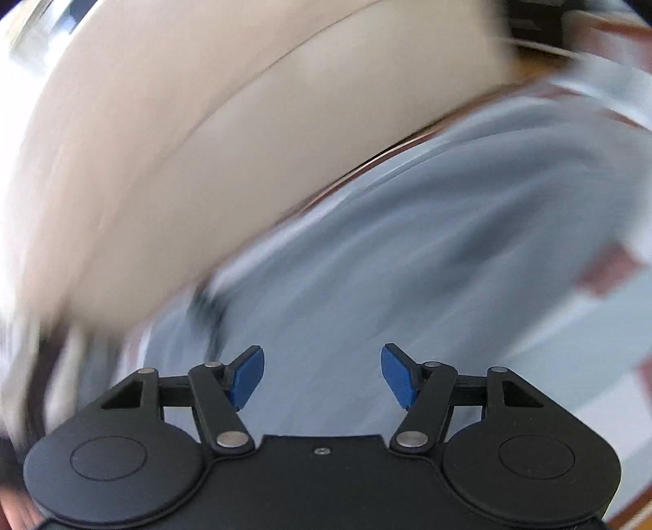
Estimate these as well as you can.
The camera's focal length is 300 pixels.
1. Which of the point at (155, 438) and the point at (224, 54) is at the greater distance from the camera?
The farther one is the point at (224, 54).
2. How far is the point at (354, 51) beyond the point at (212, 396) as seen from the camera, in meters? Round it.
About 0.27 metres.
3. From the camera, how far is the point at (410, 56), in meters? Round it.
The camera is 0.34 metres from the point at (410, 56).
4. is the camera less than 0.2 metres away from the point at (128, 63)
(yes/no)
no
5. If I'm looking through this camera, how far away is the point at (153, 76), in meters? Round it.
About 0.32 metres.
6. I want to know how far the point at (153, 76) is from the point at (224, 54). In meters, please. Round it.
approx 0.11 metres
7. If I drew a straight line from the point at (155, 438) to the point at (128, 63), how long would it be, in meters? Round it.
It's about 0.50 metres.
